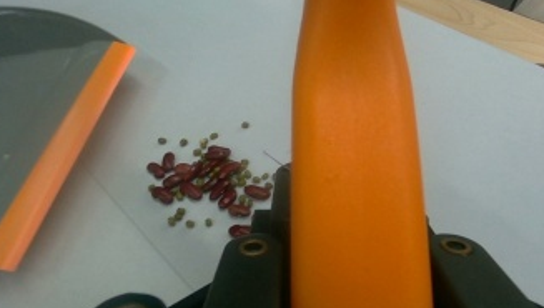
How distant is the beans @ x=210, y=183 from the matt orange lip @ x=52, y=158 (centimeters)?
9.0 cm.
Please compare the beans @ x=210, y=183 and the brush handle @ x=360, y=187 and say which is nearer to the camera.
The brush handle.
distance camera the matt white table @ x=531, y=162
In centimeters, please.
22.0 cm.
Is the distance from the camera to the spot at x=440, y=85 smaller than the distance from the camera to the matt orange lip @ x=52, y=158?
No.
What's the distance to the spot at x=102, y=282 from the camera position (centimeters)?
19.8 cm.
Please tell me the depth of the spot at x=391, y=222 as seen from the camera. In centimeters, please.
6.6 cm.
